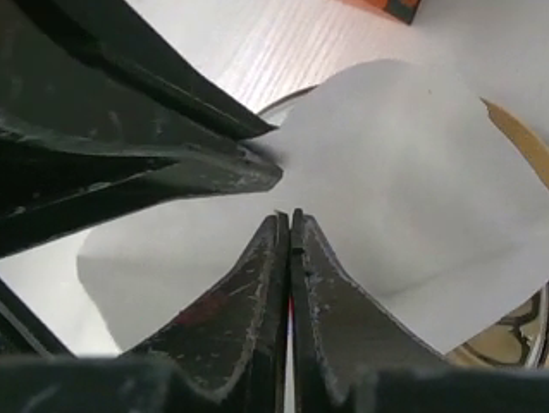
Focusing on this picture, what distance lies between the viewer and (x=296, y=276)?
0.346ft

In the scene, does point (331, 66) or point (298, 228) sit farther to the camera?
point (331, 66)

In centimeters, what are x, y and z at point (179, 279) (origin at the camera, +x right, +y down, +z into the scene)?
(-2.6, 2.0, 19.5)

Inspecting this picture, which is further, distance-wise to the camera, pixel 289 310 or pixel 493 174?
pixel 493 174

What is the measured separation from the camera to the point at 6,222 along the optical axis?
153 millimetres

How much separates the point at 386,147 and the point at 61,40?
87 mm

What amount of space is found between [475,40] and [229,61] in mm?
142

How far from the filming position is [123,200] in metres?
0.168

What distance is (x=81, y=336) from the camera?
0.454 meters

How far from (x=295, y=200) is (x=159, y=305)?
49 millimetres

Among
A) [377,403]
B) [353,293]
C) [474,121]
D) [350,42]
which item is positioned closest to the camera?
[377,403]

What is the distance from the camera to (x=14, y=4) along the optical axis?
0.326 feet

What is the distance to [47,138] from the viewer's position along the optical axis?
0.107 meters

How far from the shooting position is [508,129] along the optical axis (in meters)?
0.221

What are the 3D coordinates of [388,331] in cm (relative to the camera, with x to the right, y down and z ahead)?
(1.4, 1.5, 8.6)

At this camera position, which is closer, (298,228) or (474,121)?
(298,228)

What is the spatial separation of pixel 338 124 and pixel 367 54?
0.191 metres

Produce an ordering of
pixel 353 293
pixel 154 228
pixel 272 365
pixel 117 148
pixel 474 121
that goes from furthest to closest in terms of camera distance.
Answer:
1. pixel 154 228
2. pixel 474 121
3. pixel 117 148
4. pixel 353 293
5. pixel 272 365

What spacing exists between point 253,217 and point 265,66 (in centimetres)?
20.7

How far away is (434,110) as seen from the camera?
6.40 inches

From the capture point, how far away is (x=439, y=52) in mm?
332

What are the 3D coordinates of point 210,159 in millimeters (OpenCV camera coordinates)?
(-14, -11, 153)

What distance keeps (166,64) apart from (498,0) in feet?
0.761
